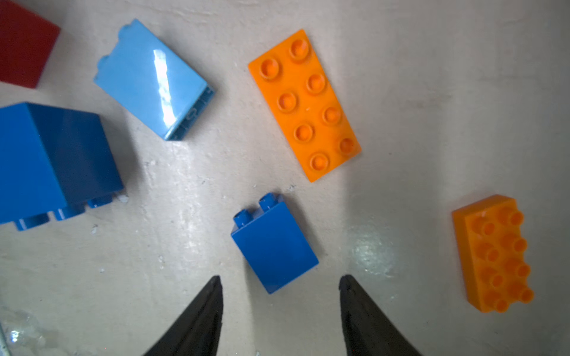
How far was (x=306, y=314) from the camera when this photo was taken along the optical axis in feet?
0.428

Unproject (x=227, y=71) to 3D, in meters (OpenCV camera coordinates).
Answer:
(-0.028, -0.052, 0.106)

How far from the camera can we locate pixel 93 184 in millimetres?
93

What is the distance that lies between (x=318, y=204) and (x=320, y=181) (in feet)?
0.044

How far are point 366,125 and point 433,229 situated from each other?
3.03 inches

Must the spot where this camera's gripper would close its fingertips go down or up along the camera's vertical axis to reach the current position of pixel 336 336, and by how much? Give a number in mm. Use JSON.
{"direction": "down", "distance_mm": 49}

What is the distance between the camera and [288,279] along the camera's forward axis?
0.109 meters

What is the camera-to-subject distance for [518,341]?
14.5cm

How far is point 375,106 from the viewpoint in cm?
11.4

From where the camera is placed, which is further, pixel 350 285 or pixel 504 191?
pixel 504 191

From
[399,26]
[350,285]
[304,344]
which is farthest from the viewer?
[304,344]

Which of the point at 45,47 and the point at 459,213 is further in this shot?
the point at 459,213

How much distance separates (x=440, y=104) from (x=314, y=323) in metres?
0.148

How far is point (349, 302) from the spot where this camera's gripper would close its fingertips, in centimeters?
3.0

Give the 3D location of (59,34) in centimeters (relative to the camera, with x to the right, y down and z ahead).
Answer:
(-10.9, -6.4, 9.8)

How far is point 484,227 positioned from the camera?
0.387 ft

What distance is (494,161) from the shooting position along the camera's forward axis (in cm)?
12.3

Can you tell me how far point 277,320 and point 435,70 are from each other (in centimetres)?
16.9

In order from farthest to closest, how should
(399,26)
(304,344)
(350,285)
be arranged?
1. (304,344)
2. (399,26)
3. (350,285)

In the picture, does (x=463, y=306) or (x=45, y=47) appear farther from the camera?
(x=463, y=306)

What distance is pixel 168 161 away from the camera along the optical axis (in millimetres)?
110

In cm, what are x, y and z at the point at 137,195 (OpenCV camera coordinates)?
(-8.0, 1.0, 11.2)

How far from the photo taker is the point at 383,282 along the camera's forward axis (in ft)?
0.429

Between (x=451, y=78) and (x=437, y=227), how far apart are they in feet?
0.273

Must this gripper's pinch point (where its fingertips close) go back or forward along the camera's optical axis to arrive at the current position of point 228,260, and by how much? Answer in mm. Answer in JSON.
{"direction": "forward", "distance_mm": 26}

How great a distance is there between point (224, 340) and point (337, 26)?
186mm

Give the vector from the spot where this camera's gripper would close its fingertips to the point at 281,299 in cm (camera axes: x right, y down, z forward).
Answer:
(-0.1, 2.3, 3.2)
